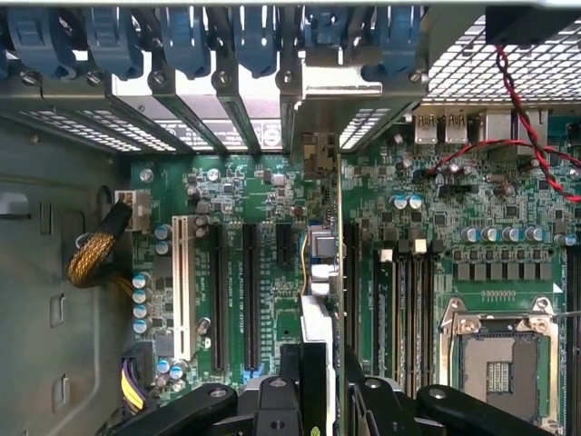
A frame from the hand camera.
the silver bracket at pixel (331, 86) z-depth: 11.2 cm.
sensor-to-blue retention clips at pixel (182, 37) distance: 9.8 cm.
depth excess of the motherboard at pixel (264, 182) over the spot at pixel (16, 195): 8.4 cm.
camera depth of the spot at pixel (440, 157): 22.4 cm.
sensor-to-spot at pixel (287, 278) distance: 22.4 cm.
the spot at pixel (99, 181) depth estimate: 20.0 cm.
